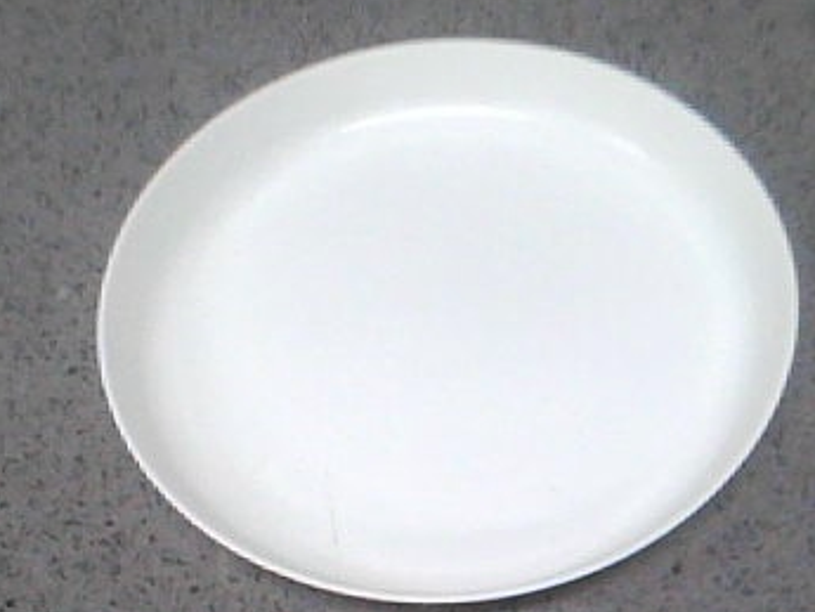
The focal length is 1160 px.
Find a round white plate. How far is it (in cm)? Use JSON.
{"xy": [450, 310], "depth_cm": 32.9}
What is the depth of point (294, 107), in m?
0.352
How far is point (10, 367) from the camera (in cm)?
33.0
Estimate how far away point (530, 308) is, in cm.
32.7
